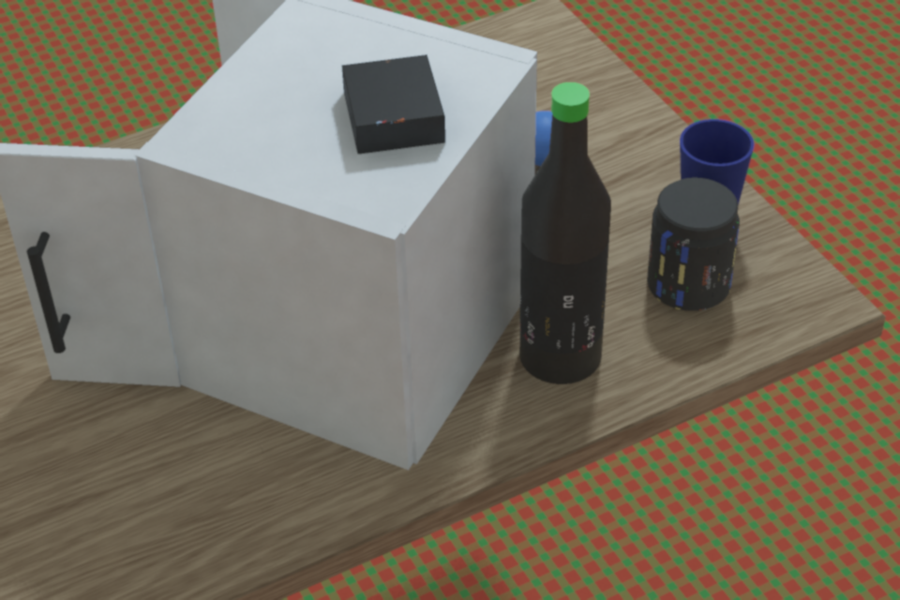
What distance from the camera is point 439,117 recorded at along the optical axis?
51.48 inches

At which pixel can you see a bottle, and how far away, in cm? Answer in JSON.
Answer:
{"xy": [564, 250], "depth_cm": 138.8}

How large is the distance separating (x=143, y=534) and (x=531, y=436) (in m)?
0.344

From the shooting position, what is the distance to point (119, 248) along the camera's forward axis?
1.392 m

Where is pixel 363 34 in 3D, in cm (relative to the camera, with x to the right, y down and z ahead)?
(-7.5, -23.0, 143.6)

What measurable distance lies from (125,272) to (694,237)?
506mm

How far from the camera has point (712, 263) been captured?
1520 mm

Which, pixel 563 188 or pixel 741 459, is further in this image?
pixel 741 459

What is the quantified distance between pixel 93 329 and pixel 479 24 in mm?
658

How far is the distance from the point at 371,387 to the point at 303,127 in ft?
0.733

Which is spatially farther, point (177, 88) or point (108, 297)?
point (177, 88)

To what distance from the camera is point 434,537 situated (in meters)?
2.408

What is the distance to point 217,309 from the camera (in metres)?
1.410

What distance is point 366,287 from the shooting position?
1299mm

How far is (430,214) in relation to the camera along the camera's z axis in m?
1.289

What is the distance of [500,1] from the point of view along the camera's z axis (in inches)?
132.76

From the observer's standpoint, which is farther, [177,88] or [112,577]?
[177,88]

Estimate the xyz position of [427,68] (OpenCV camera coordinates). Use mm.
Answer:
(-19, -188, 1351)
